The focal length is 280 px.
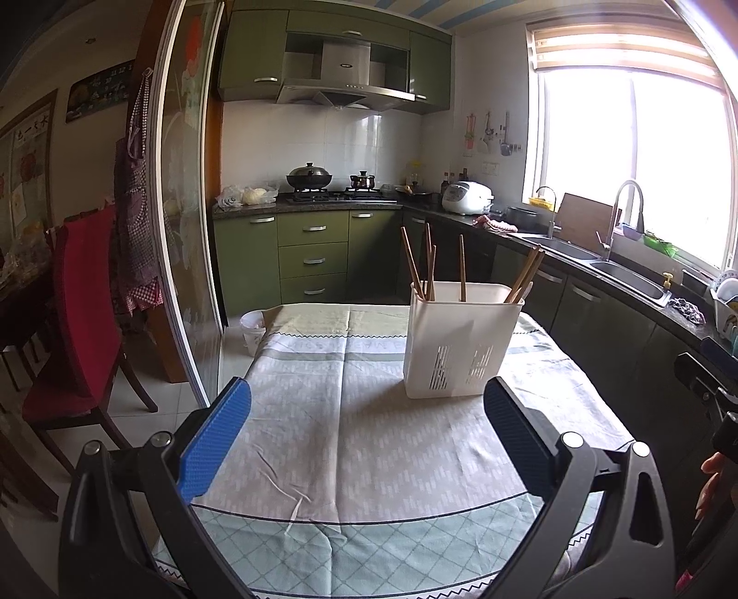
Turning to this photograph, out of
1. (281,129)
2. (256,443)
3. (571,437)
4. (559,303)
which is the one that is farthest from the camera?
(281,129)

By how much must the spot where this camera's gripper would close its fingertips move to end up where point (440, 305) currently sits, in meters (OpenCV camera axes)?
(0.087, -0.030, 0.194)

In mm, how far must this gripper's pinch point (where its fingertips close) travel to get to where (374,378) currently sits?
305

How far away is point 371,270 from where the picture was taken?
2.056 meters

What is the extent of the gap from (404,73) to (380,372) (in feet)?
7.369

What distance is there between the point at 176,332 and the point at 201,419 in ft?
2.775

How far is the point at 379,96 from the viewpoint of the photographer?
1623 mm

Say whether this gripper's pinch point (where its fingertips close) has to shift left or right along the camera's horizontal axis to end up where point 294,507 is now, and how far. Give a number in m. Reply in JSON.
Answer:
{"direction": "left", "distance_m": 0.073}

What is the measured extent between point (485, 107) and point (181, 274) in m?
2.184

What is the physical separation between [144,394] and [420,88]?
8.699ft

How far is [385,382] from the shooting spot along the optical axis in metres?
0.418

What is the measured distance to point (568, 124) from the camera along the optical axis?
117.3 cm

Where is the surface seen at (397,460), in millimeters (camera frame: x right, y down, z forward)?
(36, 184, 293)

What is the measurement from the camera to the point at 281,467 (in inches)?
10.68

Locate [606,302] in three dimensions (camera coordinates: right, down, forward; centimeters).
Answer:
(81.9, 0.1, 71.1)

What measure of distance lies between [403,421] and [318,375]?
0.149 metres

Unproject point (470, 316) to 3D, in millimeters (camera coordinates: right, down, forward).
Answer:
(127, 18, 332)

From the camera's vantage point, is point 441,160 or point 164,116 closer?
point 164,116

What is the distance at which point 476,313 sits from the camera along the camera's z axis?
33.0cm

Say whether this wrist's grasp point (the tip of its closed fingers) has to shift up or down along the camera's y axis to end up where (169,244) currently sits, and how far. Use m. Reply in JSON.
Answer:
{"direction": "up", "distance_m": 0.213}

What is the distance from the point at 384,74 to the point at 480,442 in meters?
2.650

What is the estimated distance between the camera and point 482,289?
15.03 inches

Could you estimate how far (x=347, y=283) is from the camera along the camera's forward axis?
202.9 cm

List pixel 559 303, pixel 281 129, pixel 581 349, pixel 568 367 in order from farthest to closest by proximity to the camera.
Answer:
pixel 281 129, pixel 559 303, pixel 581 349, pixel 568 367

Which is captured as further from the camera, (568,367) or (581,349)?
(581,349)

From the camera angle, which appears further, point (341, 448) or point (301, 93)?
point (301, 93)

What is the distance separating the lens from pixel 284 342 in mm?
496
